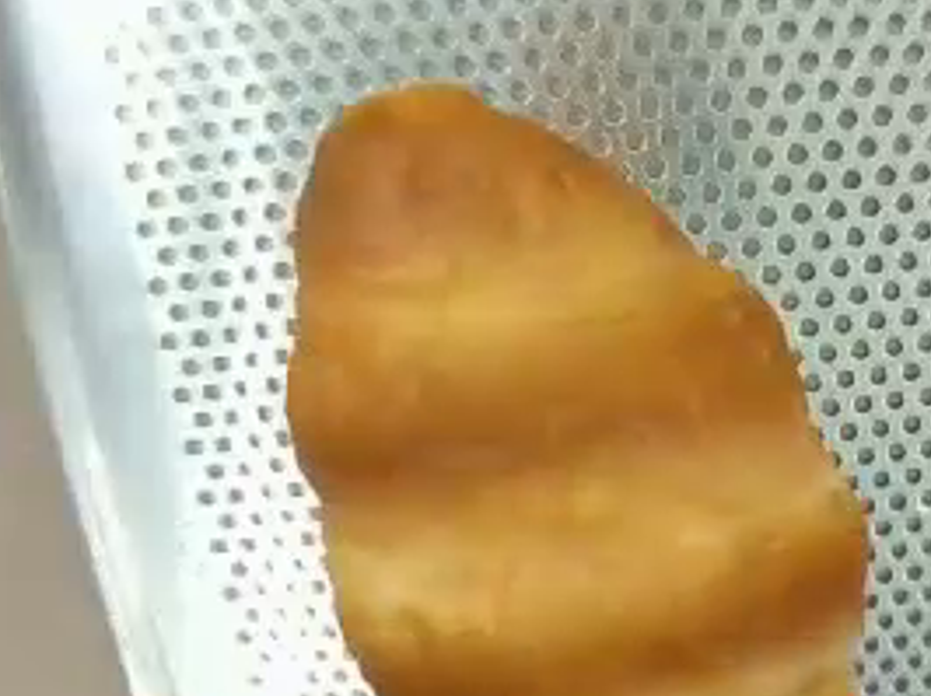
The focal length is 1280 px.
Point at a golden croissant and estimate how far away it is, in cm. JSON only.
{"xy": [589, 512], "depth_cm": 10.2}
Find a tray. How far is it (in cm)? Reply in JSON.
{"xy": [890, 36], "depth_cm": 27.8}
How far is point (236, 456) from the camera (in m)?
0.308
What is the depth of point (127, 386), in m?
0.301
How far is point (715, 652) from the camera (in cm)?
10.2
